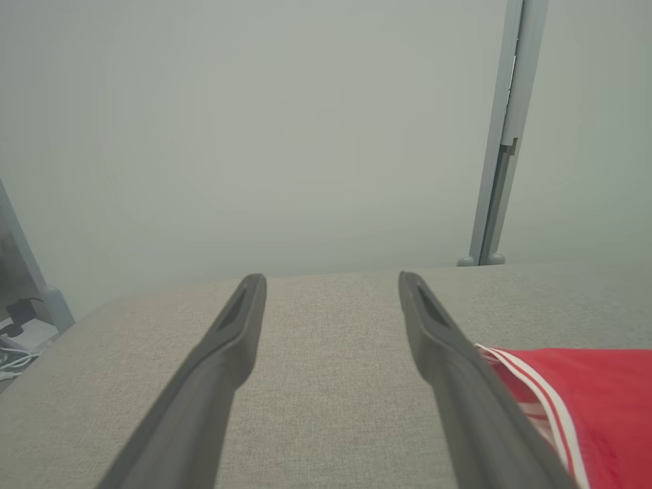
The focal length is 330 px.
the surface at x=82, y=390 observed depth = 29.9 cm.
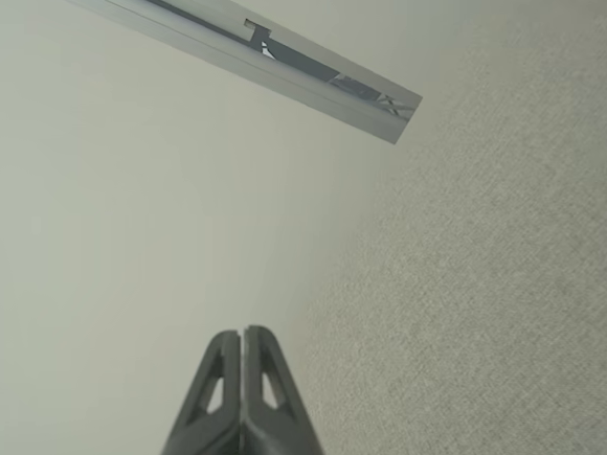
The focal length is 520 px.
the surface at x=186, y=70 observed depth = 69.6 cm.
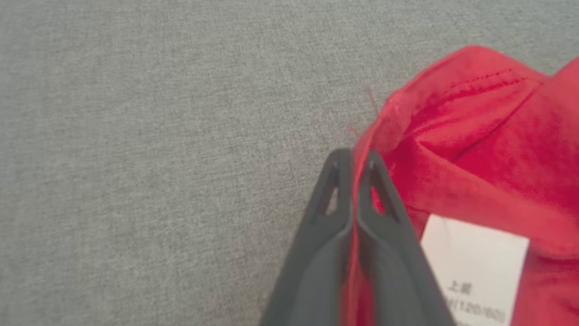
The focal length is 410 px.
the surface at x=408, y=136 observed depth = 12.9 cm.
